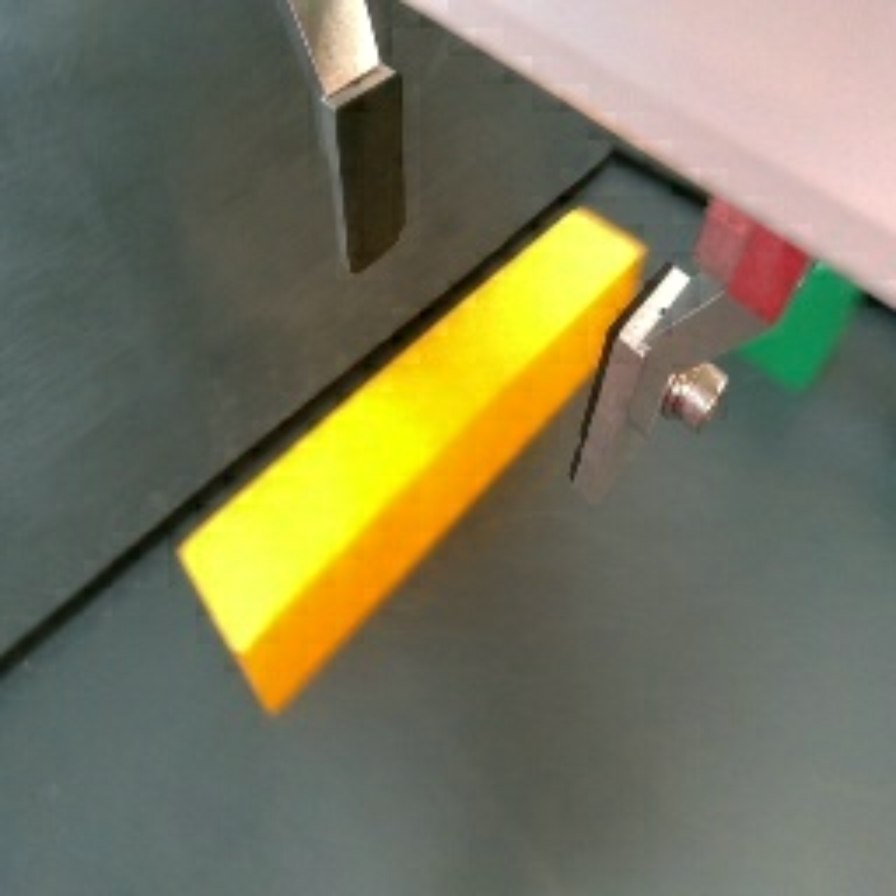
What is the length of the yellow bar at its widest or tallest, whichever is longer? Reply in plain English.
Roughly 19.8cm.
